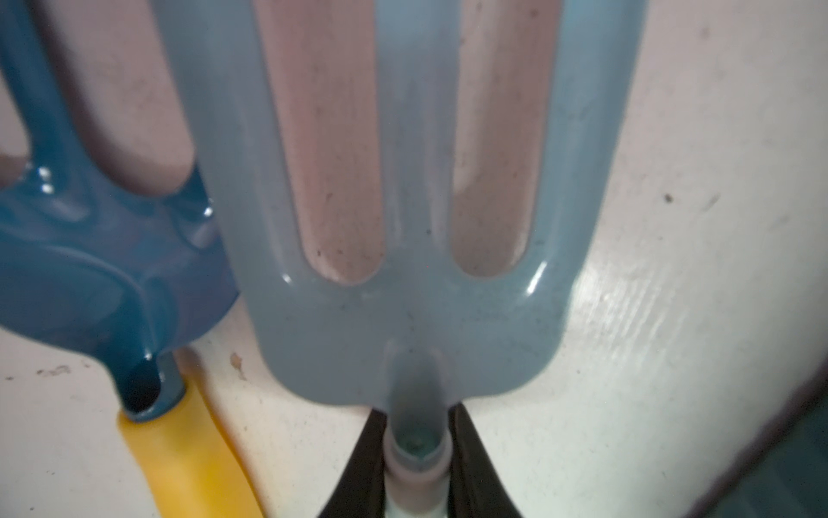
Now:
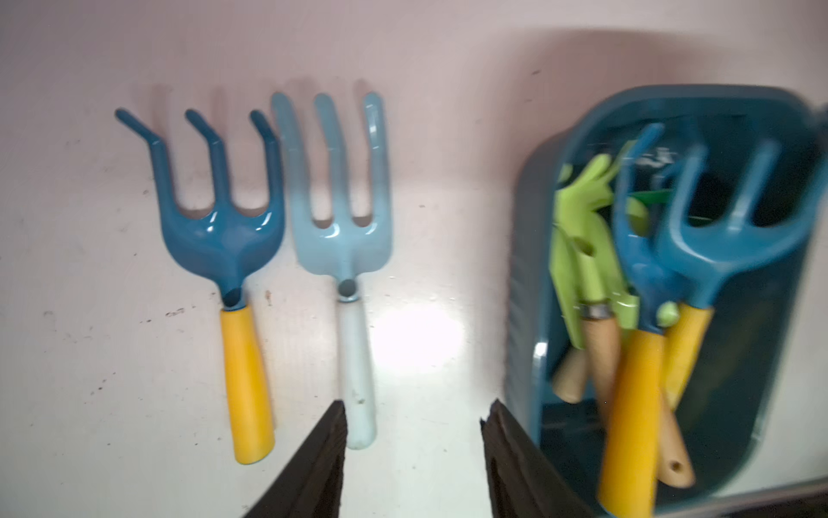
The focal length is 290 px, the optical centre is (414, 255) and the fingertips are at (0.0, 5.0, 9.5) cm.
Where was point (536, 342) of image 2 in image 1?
out of view
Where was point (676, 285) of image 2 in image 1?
out of view
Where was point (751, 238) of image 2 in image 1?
out of view
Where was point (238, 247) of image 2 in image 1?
[141, 272]
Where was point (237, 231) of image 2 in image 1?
[129, 226]
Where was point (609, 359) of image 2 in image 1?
out of view
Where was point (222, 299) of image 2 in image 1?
[119, 392]
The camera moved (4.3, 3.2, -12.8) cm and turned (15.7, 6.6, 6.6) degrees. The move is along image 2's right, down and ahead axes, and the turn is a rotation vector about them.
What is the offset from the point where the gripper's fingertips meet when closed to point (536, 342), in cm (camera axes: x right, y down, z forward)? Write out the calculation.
Match in image 1: out of view, so can't triangulate
Estimated depth ≈ 15.7 cm
Right of the camera ≈ 6.6 cm
Down from the camera ≈ 4.4 cm
From the fingertips = (right, down, depth) - fingertips = (6.6, 4.4, 15.7) - (0.0, 5.0, 9.5) = (6.6, -0.6, 6.2) cm
If I closed now, would that point be between the fingertips? no
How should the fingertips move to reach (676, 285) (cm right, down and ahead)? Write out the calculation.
Match in image 1: out of view, so can't triangulate
Estimated depth ≈ 19.4 cm
Right of the camera = (x - centre x) · depth / focal length = (676 - 414) · 19.4 / 290 = 17.5 cm
Down from the camera = (y - centre y) · depth / focal length = (285 - 255) · 19.4 / 290 = 2.0 cm
From the fingertips = (right, down, depth) - fingertips = (17.5, 2.0, 19.4) - (0.0, 5.0, 9.5) = (17.5, -3.0, 9.9) cm
If I closed now, would that point be between the fingertips? no
